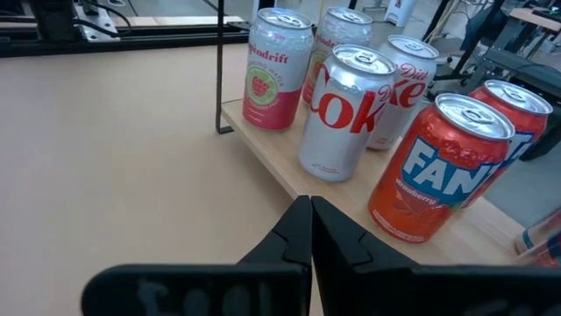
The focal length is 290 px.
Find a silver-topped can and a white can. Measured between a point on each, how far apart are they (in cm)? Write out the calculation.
Silver-topped can: pixel (281, 36), depth ≈ 27.5 cm
White can: pixel (355, 78), depth ≈ 22.6 cm
Difference in the image plane ≈ 8.1 cm
Depth difference = 27.5 - 22.6 = 4.9 cm
Total distance = √(difference in the image plane² + depth difference²) = √(8.1² + 4.9²) = 9.5 cm
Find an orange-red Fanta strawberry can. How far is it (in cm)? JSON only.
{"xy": [452, 149], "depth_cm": 18.4}
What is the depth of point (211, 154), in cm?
36.6
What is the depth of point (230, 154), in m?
0.372
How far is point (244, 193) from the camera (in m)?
0.327
